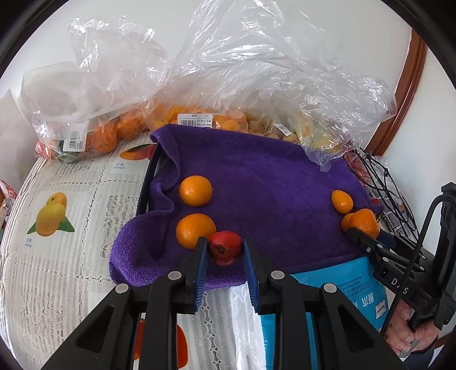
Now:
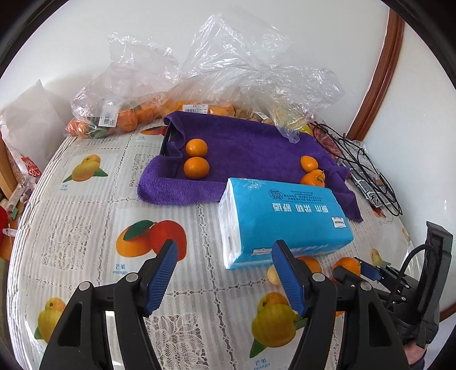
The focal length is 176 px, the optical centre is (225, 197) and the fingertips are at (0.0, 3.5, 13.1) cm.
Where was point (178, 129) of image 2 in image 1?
[168, 155]
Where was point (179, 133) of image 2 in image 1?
[171, 161]
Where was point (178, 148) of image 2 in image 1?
[169, 190]
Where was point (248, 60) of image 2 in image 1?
[288, 50]
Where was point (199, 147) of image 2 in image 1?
[199, 191]
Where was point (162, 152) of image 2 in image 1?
[143, 199]
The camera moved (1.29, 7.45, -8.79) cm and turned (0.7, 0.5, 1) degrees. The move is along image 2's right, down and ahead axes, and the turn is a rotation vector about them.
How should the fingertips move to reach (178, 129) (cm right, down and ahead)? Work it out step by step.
In image 1: (168, 155)
Lens distortion: too large to triangulate
Estimated depth ≈ 29.0 cm
Right of the camera ≈ -8.4 cm
Down from the camera ≈ -12.2 cm
From the fingertips = (right, down, depth) - fingertips = (-8.4, -12.2, 29.0) - (0.0, 3.5, 13.1) = (-8.4, -15.7, 15.9) cm
Between the fingers? no
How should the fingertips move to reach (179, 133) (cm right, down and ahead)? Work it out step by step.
In image 1: (171, 161)
Lens distortion: too large to triangulate
Estimated depth ≈ 29.7 cm
Right of the camera ≈ -8.2 cm
Down from the camera ≈ -11.7 cm
From the fingertips = (right, down, depth) - fingertips = (-8.2, -11.7, 29.7) - (0.0, 3.5, 13.1) = (-8.2, -15.2, 16.6) cm
Between the fingers? no
